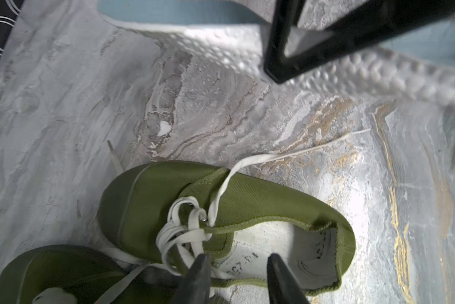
what's the side-to-side gap from the fingers to the green shoe @ (x=262, y=218)
right 20mm
How far does the hand have to reach forward to get level with the green shoe @ (x=262, y=218)?
72mm
Please report the left/right offset of the insole from the gripper.
right 11mm
how far is the insole in front of gripper along the direction its pointing
76mm
